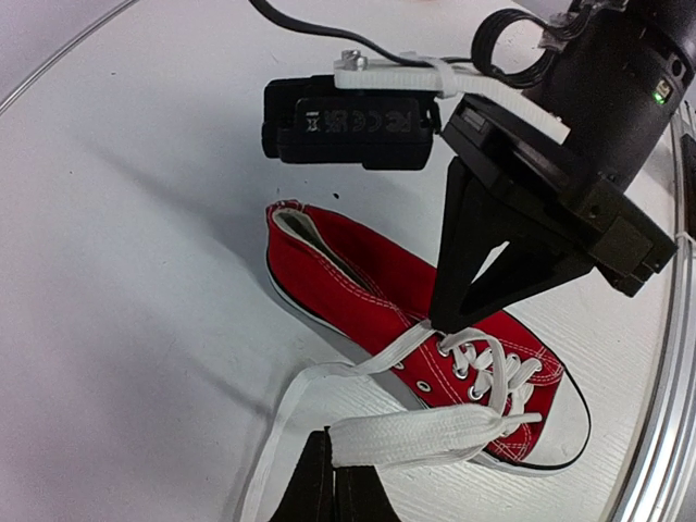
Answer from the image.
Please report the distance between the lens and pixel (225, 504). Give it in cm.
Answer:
18.6 centimetres.
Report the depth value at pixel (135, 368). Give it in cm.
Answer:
20.9 centimetres.
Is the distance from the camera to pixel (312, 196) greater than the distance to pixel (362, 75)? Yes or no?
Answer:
Yes.
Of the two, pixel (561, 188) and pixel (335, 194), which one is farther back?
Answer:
Pixel (335, 194).
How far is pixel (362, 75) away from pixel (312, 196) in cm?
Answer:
17.5 centimetres.
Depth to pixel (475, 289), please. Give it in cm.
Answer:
16.8 centimetres.
